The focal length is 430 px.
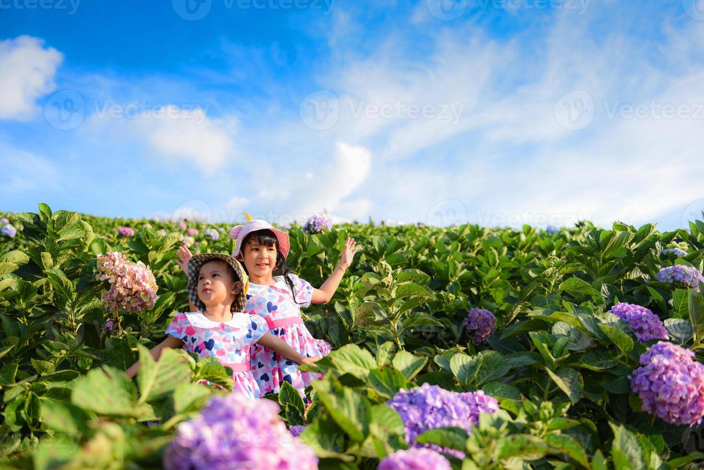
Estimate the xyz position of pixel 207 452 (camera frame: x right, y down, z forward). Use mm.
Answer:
(-263, 397, 792)

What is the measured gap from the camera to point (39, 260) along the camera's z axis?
3143mm

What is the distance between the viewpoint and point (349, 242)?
11.7 feet

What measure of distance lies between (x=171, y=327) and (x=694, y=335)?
2.59 meters

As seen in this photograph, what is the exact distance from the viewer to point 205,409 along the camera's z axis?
0.88 meters

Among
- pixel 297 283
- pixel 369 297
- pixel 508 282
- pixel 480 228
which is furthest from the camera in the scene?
pixel 480 228

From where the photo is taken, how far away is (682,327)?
6.44 ft

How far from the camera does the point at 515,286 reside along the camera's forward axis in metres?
4.42

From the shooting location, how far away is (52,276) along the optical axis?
2.79 meters

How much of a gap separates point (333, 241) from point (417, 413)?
2730mm

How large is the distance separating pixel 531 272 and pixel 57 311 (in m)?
3.47

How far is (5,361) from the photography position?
8.26ft

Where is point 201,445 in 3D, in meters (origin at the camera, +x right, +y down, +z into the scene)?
(-0.28, 0.39, 0.79)

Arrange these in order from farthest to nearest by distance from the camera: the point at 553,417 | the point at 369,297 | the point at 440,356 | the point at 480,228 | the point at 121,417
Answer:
the point at 480,228 > the point at 369,297 > the point at 440,356 > the point at 553,417 > the point at 121,417

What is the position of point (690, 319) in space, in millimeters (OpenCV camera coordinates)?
(1578, 393, 2020)

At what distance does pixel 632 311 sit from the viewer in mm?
2037

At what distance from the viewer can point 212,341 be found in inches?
97.0

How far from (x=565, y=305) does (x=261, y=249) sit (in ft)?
6.52

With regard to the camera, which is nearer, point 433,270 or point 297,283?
point 297,283

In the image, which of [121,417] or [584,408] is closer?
[121,417]

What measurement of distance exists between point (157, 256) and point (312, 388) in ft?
5.54

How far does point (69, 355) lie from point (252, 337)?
0.98 meters

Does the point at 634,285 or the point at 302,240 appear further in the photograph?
the point at 302,240
